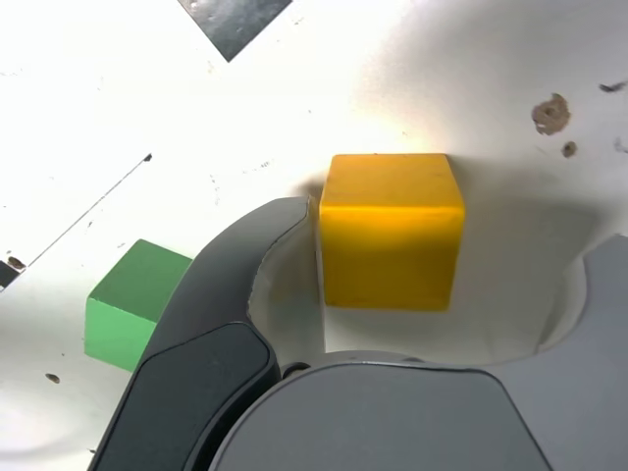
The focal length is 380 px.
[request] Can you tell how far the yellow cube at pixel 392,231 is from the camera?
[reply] 107 mm
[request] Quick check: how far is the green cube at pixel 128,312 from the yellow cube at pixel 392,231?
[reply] 106 mm
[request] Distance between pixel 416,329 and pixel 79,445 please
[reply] 304 mm
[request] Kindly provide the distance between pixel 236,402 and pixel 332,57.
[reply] 106 mm
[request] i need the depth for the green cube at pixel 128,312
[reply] 147 mm
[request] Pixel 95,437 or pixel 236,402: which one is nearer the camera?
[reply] pixel 236,402
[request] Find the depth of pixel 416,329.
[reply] 185 mm
